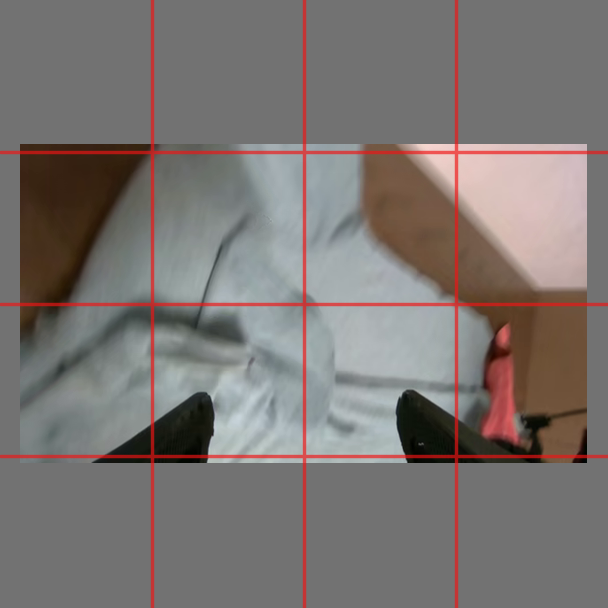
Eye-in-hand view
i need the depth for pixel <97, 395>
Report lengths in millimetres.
177 millimetres
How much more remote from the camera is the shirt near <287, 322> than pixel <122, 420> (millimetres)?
82 millimetres
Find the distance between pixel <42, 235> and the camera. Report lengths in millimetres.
157 millimetres
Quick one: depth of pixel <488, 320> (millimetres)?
613 millimetres
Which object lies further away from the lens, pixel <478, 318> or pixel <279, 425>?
Pixel <478, 318>
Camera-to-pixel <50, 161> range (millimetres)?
158 millimetres
